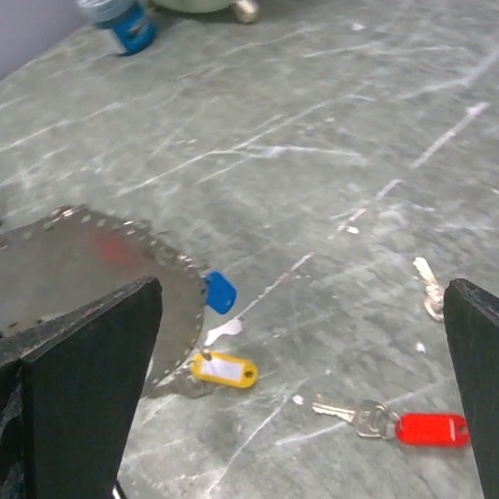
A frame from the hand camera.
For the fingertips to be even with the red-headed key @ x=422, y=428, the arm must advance 22 mm.
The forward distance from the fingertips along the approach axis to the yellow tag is 70 mm.
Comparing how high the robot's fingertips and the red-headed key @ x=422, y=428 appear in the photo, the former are higher.
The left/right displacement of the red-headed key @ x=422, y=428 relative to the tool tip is 72 mm to the right.
